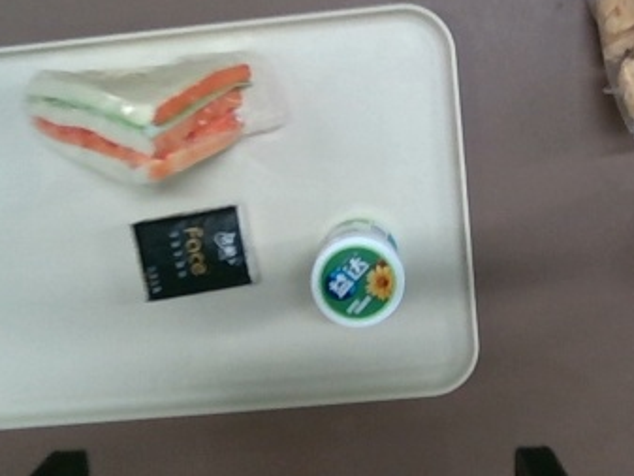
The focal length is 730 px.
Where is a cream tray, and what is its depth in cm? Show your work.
Location: (29, 317)
Edges: (170, 30), (209, 412)
Apparent size = sqrt((209 - 170)^2 + (412 - 30)^2) = 384 px
Actual size ≈ 26.8 cm
Distance from the camera = focal length * actual size / apparent size = 730 * 26.8 / 384 = 50.9 cm
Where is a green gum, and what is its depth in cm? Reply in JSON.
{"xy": [354, 273], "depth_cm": 42.1}
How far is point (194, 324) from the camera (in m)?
0.51
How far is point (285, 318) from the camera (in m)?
0.51
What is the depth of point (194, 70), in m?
0.45
